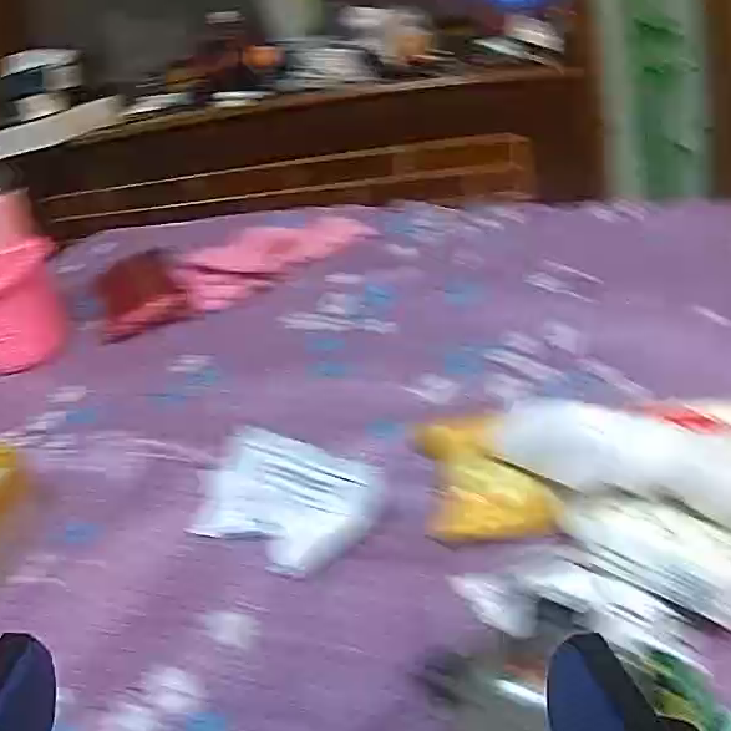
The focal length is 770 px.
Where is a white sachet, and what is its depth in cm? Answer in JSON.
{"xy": [294, 495], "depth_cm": 36.1}
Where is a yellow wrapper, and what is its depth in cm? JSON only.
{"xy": [481, 495], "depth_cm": 33.5}
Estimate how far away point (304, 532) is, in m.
0.34
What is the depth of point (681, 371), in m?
0.42
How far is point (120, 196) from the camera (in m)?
1.44
